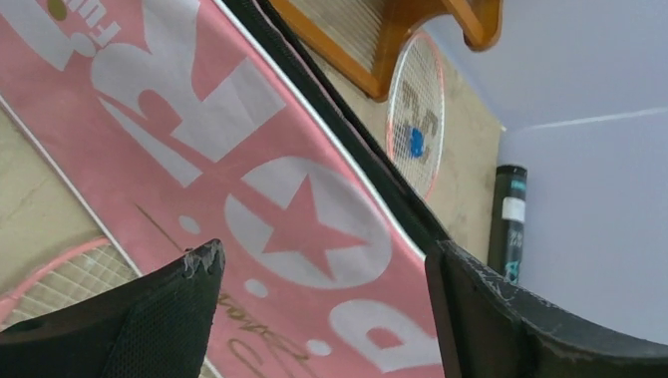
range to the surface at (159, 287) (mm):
102
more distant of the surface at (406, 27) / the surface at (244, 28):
surface at (406, 27)
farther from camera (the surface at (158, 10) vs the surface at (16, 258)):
surface at (16, 258)
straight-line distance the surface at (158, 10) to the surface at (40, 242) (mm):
193
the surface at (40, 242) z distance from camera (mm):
291
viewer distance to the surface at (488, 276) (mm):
112
